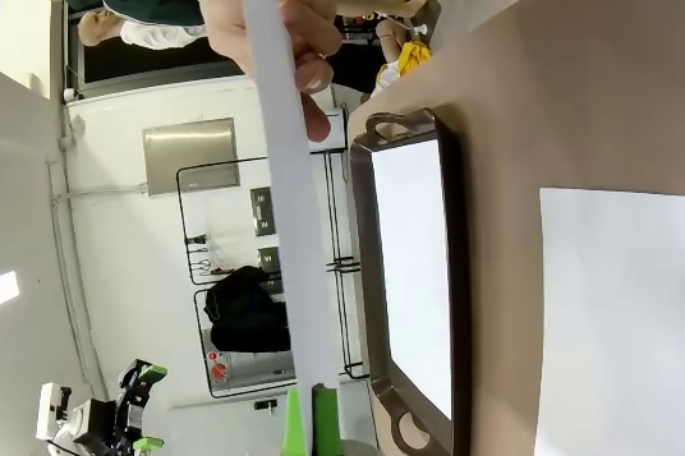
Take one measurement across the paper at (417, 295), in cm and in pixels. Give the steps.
Actual span ≈ 29.8 cm
Edge pixels: (405, 145), (426, 396)
Apparent span = √((426 - 405)² + (396 - 145)²) = 252 px
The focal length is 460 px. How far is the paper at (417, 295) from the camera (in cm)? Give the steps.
Distance from the camera = focal length × actual span / apparent span = 460 × 29.8 / 252 = 54.4 cm
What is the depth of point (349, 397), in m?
4.519
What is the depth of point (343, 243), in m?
4.278
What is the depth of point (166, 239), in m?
4.049
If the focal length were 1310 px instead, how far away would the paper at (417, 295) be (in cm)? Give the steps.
Distance from the camera = focal length × actual span / apparent span = 1310 × 29.8 / 252 = 154.9 cm
